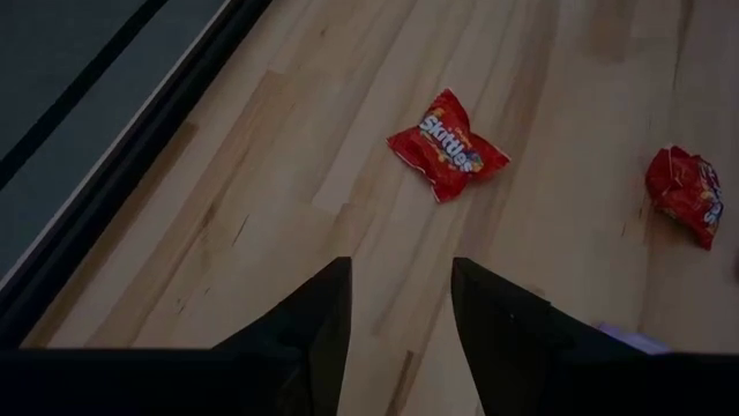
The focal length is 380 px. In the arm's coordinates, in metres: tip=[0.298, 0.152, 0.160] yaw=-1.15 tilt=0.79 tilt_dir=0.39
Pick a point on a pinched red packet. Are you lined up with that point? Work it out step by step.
Pinched red packet: pixel (437, 146)
Spot straight below the gripper: (382, 340)
Gap right in the image ≈ 0.044 m
Gap up in the image ≈ 0.143 m
Image right, in the arm's axes = (cos(yaw), sin(yaw)) = (cos(-1.15), sin(-1.15)) = (0.408, -0.913)
Image up, in the arm's axes = (-sin(yaw), cos(yaw)) = (0.913, 0.408)
Move = gap right * image right + gap up * image up = 0.044 * (0.408, -0.913) + 0.143 * (0.913, 0.408) = (0.149, 0.018) m
Goal = tip + move = (0.298, 0.152) + (0.149, 0.018) = (0.447, 0.170) m
Length of the move = sqrt(0.149^2 + 0.018^2) = 0.150 m
Lined up (within 0.02 m)? 0.150 >= 0.02, so no
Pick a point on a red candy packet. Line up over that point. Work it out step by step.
Red candy packet: pixel (684, 186)
Spot straight below the gripper: (382, 340)
Gap right in the image ≈ 0.232 m
Gap up in the image ≈ 0.107 m
Image right, in the arm's axes = (cos(yaw), sin(yaw)) = (cos(-1.15), sin(-1.15)) = (0.408, -0.913)
Image up, in the arm's axes = (-sin(yaw), cos(yaw)) = (0.913, 0.408)
Move = gap right * image right + gap up * image up = 0.232 * (0.408, -0.913) + 0.107 * (0.913, 0.408) = (0.192, -0.168) m
Goal = tip + move = (0.298, 0.152) + (0.192, -0.168) = (0.490, -0.016) m
Length of the move = sqrt(0.192^2 + (-0.168)^2) = 0.255 m
Lined up to begin with (within 0.02 m)? 0.255 >= 0.02, so no
